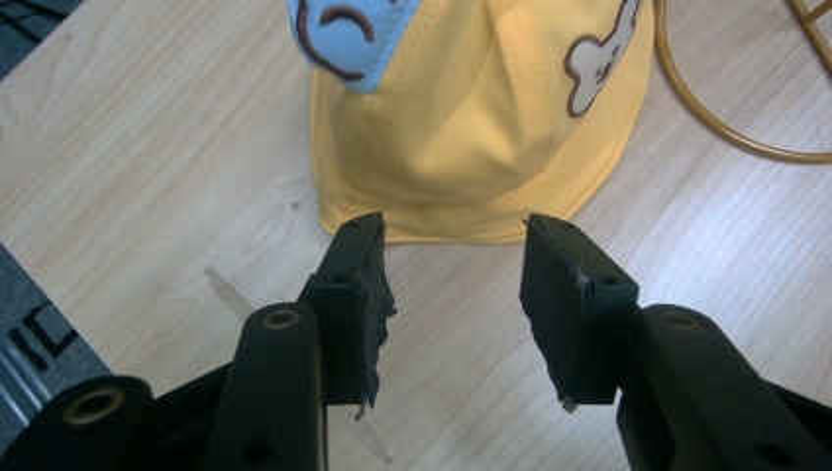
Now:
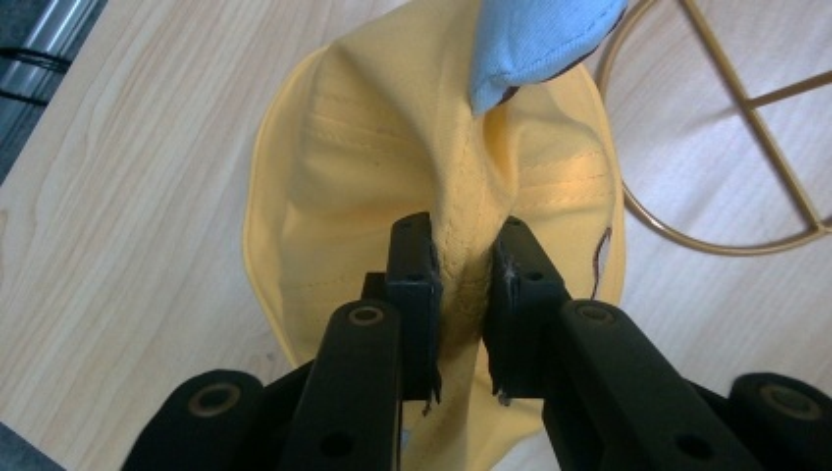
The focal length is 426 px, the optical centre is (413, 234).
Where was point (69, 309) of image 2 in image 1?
[103, 134]
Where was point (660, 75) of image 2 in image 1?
out of view
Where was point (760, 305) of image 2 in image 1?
[815, 215]
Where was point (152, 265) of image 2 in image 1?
[198, 102]
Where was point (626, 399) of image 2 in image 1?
on the gripper
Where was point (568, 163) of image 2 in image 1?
out of view
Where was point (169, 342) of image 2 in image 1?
[195, 179]
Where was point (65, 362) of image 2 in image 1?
[83, 186]
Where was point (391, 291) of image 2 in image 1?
on the gripper
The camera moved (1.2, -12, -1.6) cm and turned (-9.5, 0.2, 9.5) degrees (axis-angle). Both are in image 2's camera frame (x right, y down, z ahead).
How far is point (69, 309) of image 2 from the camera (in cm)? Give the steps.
Match in image 1: (103, 134)
Lens distortion: small
Without the rotation = (103, 134) rotated by (9.5, -0.2, -9.5) degrees = (68, 112)
Parallax in y = 112 - 309 = -197 px
Pixels from centre = 112 - 234 = -122 px
Depth = (focal length * move down - pixels from centre * move ahead) / parallax = (426 * (-12) - (-122) * (-1.6)) / (-197) = (-5112 - 195.2) / (-197) = -5307.2 / (-197) = 26.9 cm
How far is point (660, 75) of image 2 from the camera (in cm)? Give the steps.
Match in image 1: out of view, so can't triangulate
Depth by eye ≈ 23.0 cm
